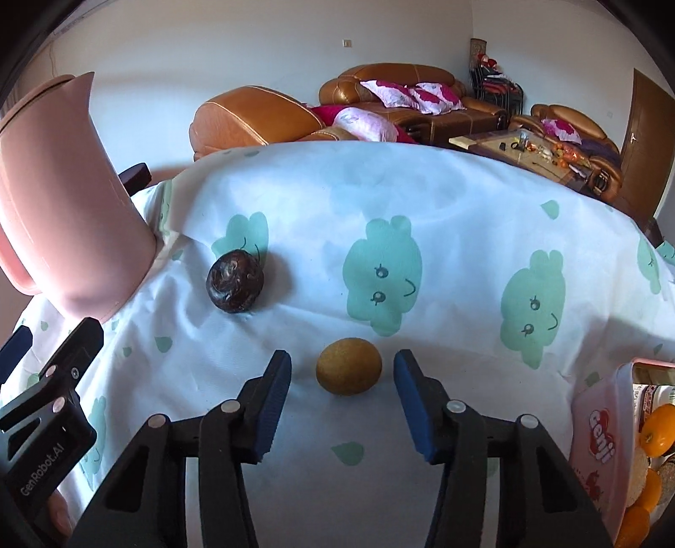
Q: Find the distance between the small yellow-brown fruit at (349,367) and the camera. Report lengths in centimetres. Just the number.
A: 10.7
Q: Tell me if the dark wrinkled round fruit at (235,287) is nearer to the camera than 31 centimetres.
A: Yes.
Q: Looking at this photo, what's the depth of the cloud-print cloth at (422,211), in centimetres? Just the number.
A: 13.1
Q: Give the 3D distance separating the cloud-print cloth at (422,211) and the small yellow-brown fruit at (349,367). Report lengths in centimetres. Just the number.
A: 8.9
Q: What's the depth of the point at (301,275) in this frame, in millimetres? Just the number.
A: 158
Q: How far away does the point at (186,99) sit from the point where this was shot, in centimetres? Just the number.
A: 128.0
